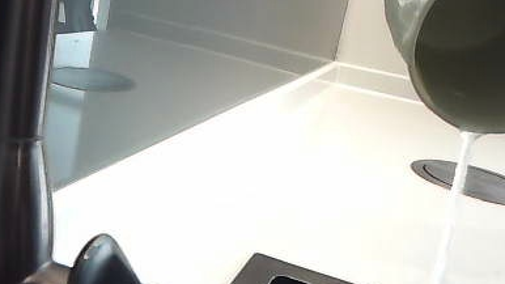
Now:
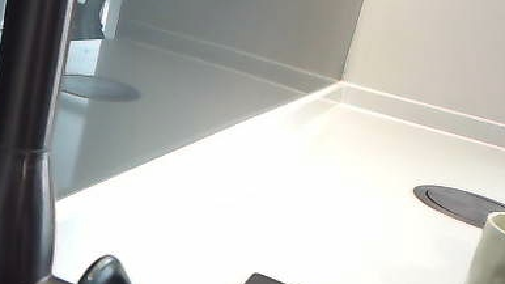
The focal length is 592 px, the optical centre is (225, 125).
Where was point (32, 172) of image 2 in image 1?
[26, 160]
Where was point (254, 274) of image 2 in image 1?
[255, 254]
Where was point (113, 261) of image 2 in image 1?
[108, 240]
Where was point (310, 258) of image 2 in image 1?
[310, 237]
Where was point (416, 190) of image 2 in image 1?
[413, 165]
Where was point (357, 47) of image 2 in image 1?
[351, 28]
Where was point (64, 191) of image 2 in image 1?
[64, 181]
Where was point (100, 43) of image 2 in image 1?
[92, 35]
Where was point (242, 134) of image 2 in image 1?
[239, 119]
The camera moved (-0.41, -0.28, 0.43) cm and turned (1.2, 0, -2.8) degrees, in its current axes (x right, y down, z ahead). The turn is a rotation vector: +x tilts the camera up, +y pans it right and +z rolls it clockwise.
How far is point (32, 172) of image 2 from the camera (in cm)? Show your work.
In image 1: (26, 160)
Lens distortion: small
Corrected for the turn = (26, 160) rotated by (-1.2, 0, 2.8) degrees = (24, 163)
Parallax in y = 163 - 172 = -9 px, too small to triangulate
Depth by eye ≈ 23.0 cm
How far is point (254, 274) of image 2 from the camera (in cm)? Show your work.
In image 1: (255, 254)
Lens distortion: small
Corrected for the turn = (255, 254) rotated by (-1.2, 0, 2.8) degrees = (248, 268)
Parallax in x = 248 - 254 = -6 px, too small to triangulate
Depth by eye ≈ 46.7 cm
